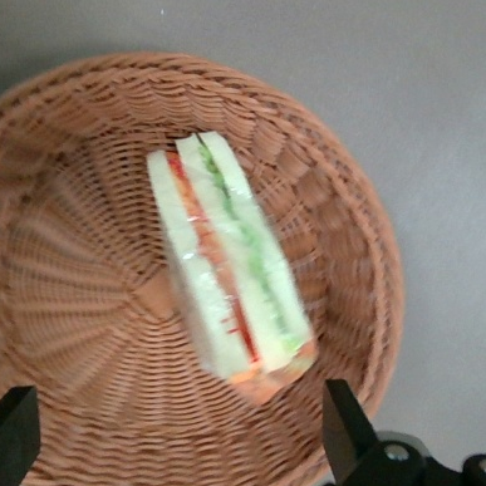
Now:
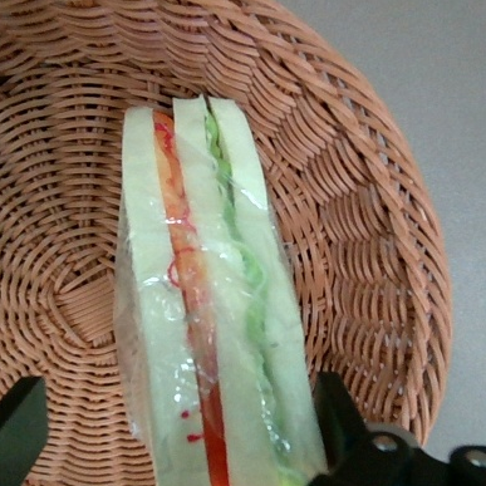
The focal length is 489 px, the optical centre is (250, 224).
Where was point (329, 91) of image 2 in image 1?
[272, 112]
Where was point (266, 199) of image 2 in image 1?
[250, 190]
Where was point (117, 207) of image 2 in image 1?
[156, 221]
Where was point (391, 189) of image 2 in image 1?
[328, 164]
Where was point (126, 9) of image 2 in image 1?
[131, 93]
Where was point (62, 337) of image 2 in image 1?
[141, 319]
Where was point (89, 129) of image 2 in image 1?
[126, 174]
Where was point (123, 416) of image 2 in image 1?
[197, 366]
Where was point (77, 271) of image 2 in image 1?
[140, 272]
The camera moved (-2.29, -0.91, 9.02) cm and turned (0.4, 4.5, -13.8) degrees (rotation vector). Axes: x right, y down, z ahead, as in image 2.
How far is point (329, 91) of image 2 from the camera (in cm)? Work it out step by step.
Same point in image 1: (272, 112)
Lens distortion: small
Without the rotation = (272, 112) rotated by (-0.4, -4.5, 13.8) degrees = (260, 120)
Disparity in x = 260 - 329 = -69 px
Pixels from centre = 260 - 250 = 10 px
Depth = (focal length * move right - pixels from centre * move ahead) / disparity = (489 * (-2.29) - 10 * 9.02) / (-69) = (-1119.81 - 90.2) / (-69) = -1210.01 / (-69) = 17.5 cm
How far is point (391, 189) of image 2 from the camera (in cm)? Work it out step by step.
Same point in image 1: (328, 164)
Lens distortion: small
Without the rotation = (328, 164) rotated by (-0.4, -4.5, 13.8) degrees = (301, 184)
Disparity in x = 301 - 391 = -90 px
Pixels from centre = 301 - 250 = 51 px
Depth = (focal length * move right - pixels from centre * move ahead) / disparity = (489 * (-2.29) - 51 * 9.02) / (-90) = (-1119.81 - 460.02) / (-90) = -1579.83 / (-90) = 17.6 cm
